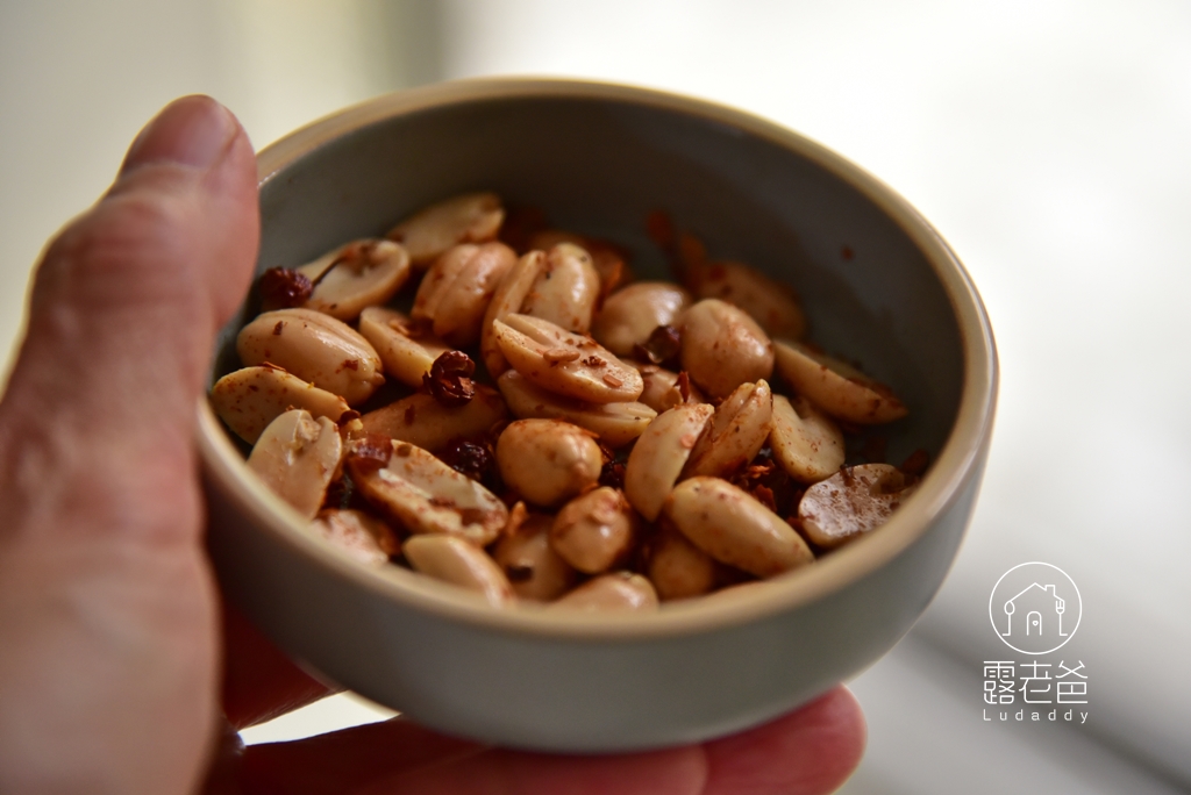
Prompt: Which would the camera see as farther away: the pile of peanuts at pixel (x=556, y=413) or the bowl rim at pixel (x=675, y=613)?
Response: I think the pile of peanuts.

Prompt: how long is the pile of peanuts at pixel (x=556, y=413)
Response: Roughly 3.3 inches.

Prompt: Roughly how far is the pile of peanuts at pixel (x=556, y=413) from the bowl rim at pixel (x=675, y=613) in the actual scene?
Response: About 1.5 inches.

